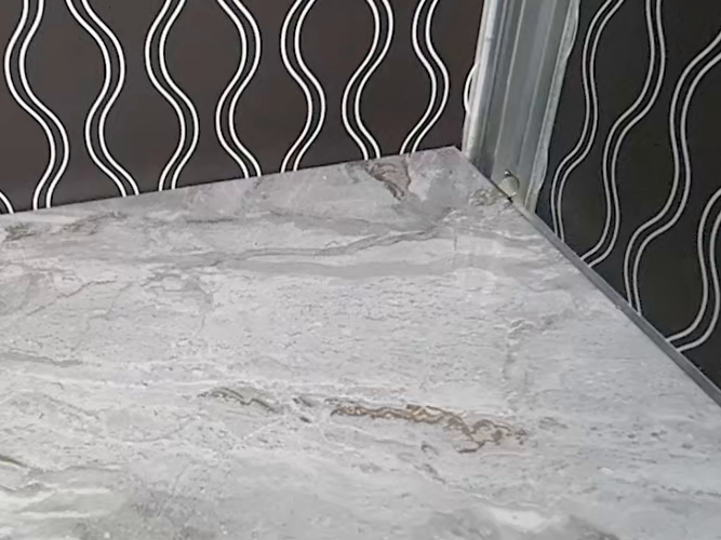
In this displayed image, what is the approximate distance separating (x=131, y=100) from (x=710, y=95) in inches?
11.76

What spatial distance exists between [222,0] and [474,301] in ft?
0.73

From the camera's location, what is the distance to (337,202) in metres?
0.42

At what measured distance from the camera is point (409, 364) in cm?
30.8

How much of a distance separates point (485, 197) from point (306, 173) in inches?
4.03

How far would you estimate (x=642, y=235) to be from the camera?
0.44m

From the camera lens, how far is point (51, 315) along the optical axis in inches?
12.66

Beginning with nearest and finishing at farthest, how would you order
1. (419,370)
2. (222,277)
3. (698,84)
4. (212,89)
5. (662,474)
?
(662,474) → (419,370) → (222,277) → (698,84) → (212,89)

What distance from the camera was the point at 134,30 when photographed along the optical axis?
425 mm

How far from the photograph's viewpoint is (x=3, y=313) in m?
0.32

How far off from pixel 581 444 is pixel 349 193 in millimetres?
201

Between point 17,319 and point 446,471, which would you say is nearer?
point 446,471

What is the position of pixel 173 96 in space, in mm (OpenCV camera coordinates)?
(-116, -97, 448)

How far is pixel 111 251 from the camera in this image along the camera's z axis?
371mm

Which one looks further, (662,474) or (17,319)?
(17,319)

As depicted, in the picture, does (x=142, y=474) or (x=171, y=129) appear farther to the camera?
(x=171, y=129)

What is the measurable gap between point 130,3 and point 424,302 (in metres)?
0.23

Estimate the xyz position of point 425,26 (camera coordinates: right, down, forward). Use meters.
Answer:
(0.032, -0.134, 0.486)

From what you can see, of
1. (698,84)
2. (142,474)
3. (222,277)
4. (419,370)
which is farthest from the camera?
(698,84)

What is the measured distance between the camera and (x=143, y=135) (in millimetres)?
451

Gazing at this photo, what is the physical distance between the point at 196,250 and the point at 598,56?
0.25 meters

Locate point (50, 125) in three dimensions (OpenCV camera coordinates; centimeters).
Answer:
(-18.9, -8.2, 42.8)

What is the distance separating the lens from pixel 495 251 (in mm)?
385
